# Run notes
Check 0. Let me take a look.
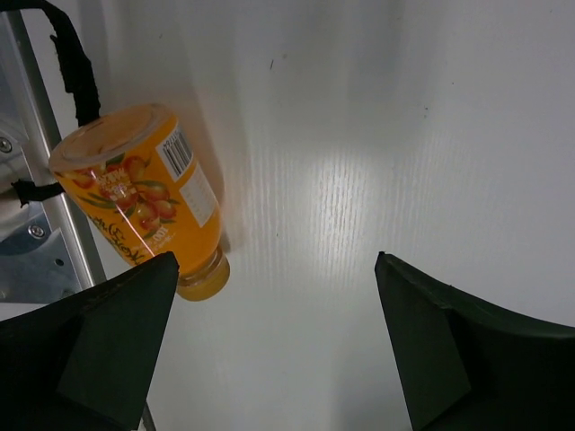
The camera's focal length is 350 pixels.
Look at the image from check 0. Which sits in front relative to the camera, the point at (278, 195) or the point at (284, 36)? The point at (284, 36)
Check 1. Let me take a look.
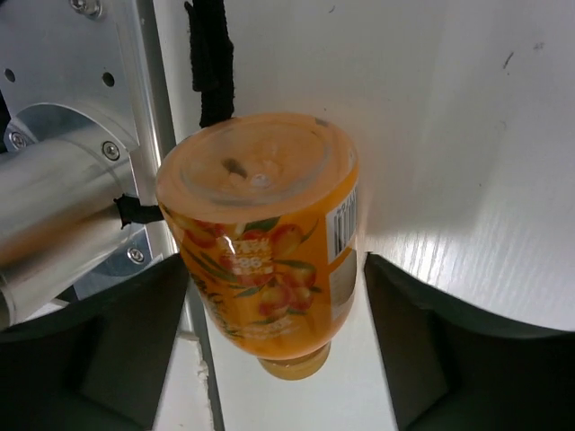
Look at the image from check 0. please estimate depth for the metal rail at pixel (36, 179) 21.7 centimeters
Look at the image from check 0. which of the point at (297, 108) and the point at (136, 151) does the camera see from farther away The point at (297, 108)
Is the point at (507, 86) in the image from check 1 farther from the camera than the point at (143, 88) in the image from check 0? Nope
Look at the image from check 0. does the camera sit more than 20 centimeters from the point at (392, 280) Nope
